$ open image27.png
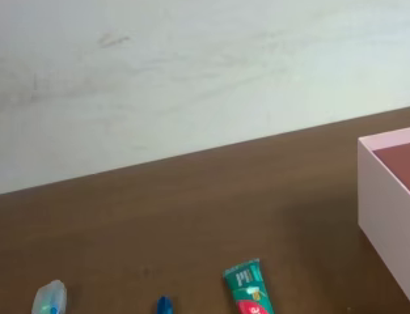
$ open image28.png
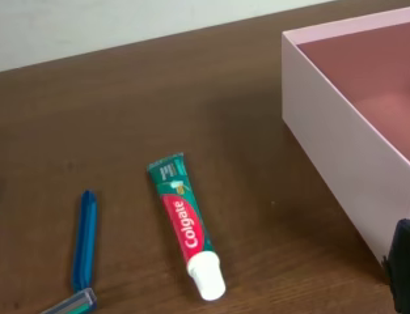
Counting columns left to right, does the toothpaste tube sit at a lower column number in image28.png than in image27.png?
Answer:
yes
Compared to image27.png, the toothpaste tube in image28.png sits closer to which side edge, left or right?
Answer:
left
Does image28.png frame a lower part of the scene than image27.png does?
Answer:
yes
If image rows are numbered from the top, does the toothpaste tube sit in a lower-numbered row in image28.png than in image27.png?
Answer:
yes
